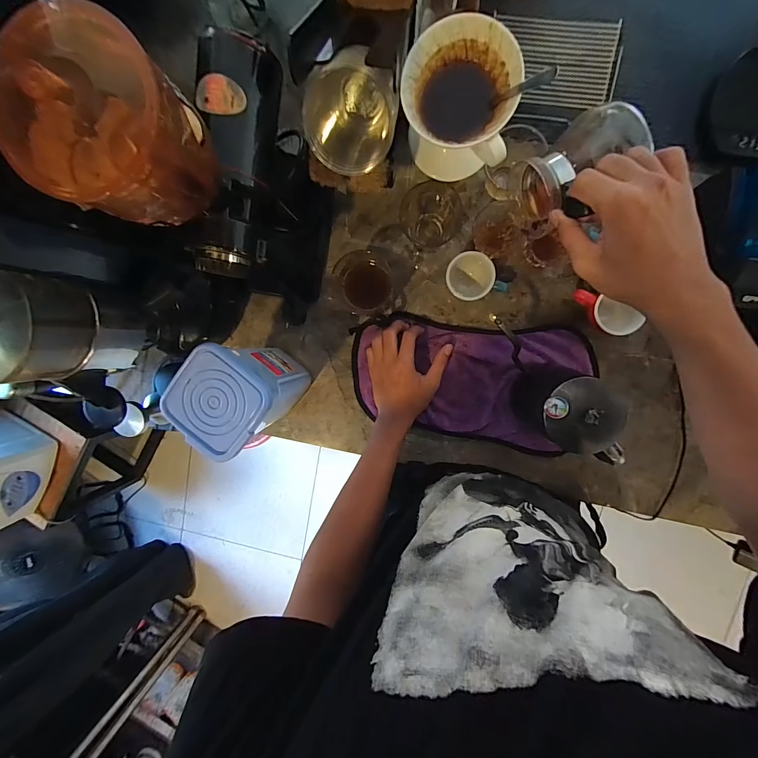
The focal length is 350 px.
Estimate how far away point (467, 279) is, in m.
0.457
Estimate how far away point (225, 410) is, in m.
0.420
